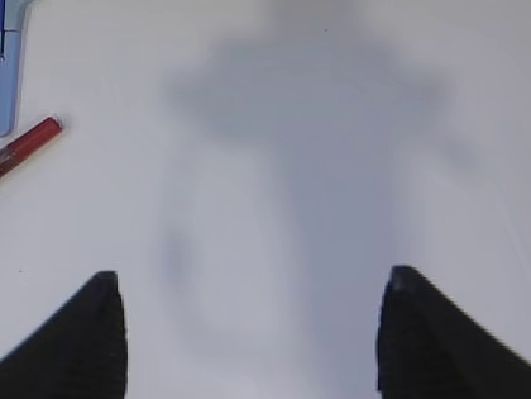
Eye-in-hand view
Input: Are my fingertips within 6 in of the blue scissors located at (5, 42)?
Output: nope
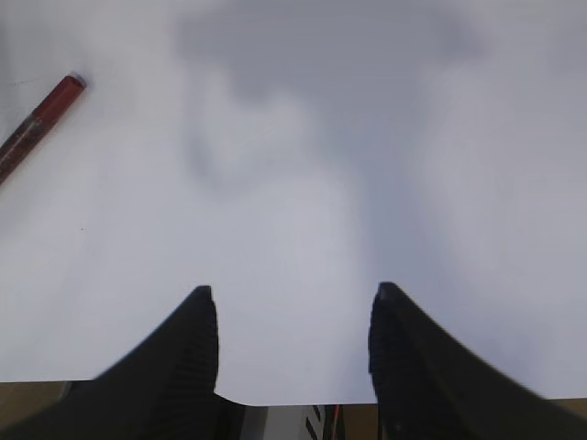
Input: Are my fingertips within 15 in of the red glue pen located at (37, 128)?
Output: yep
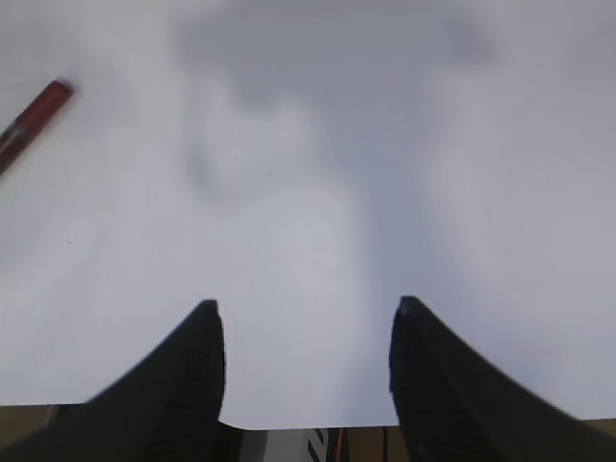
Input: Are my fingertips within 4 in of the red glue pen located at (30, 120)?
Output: nope
